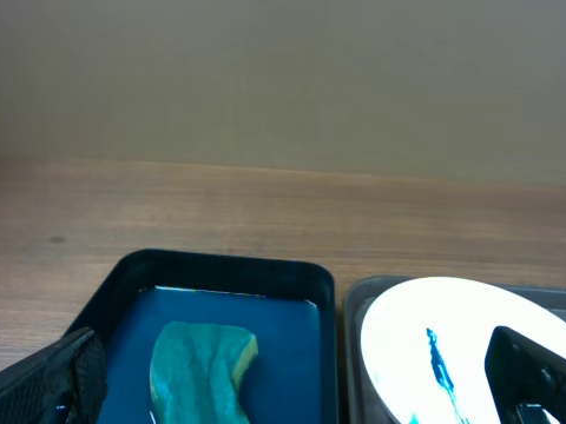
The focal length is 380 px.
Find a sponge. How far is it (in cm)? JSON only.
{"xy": [205, 352], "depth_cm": 26.1}
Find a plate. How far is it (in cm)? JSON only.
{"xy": [433, 318], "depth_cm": 33.9}
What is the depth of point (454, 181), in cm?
61.6
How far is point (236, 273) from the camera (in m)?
0.344
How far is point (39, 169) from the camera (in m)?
0.579
